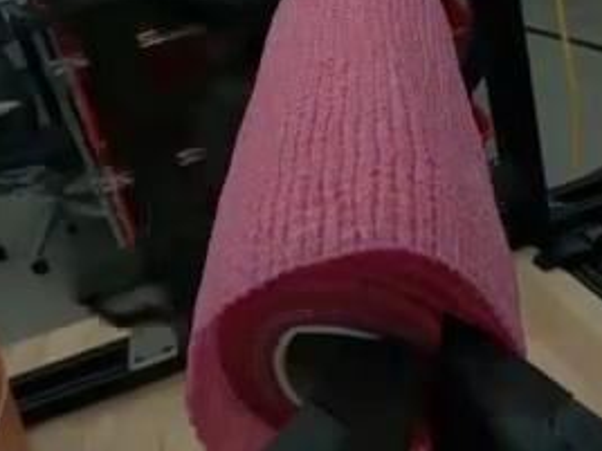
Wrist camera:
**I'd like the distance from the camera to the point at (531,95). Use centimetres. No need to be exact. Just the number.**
71

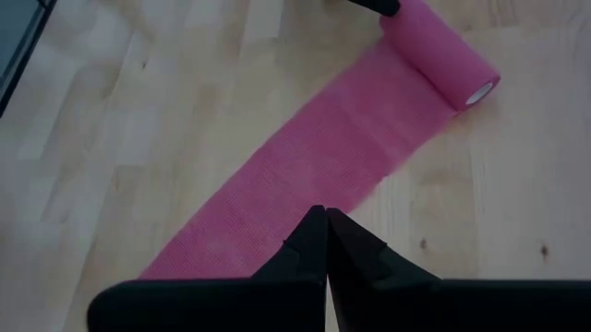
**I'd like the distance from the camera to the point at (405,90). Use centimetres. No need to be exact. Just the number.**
26

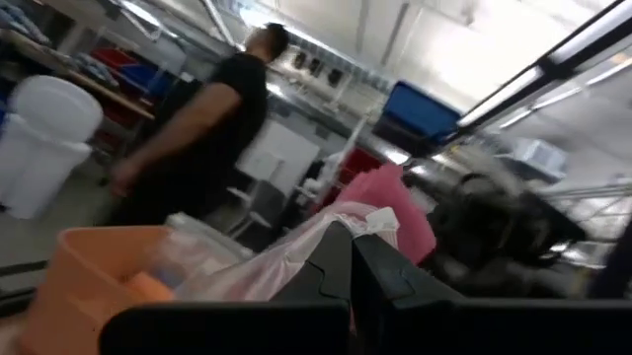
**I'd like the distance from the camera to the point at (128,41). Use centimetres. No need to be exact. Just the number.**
499

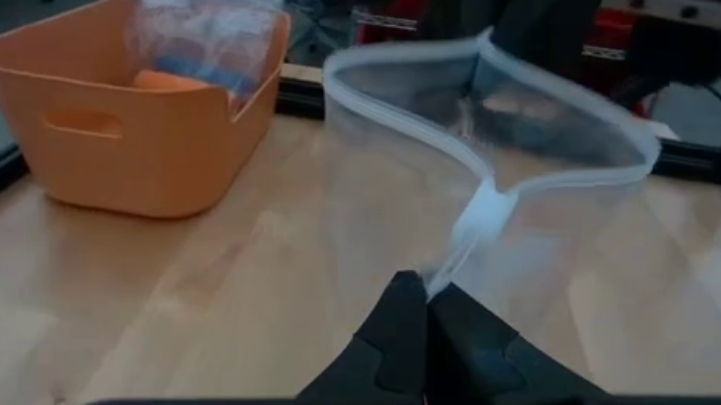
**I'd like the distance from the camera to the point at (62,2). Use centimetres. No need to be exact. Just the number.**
345

